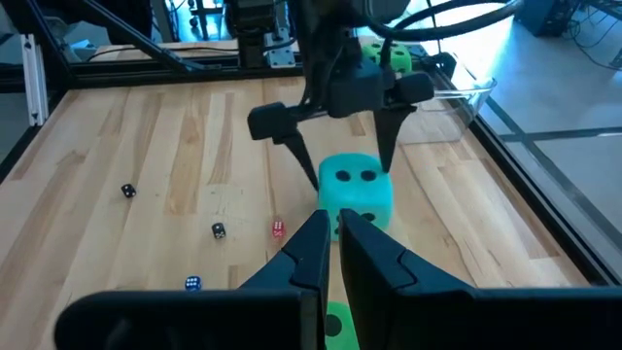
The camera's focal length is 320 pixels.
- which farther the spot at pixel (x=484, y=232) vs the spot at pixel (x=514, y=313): The spot at pixel (x=484, y=232)
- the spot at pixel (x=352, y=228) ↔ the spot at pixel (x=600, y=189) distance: 82.2 in
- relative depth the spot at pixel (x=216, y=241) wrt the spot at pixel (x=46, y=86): -7.1 in
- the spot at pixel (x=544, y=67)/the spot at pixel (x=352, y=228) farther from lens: The spot at pixel (x=544, y=67)
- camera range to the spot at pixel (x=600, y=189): 62.2 in
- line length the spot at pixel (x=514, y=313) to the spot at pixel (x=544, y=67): 126.1 in
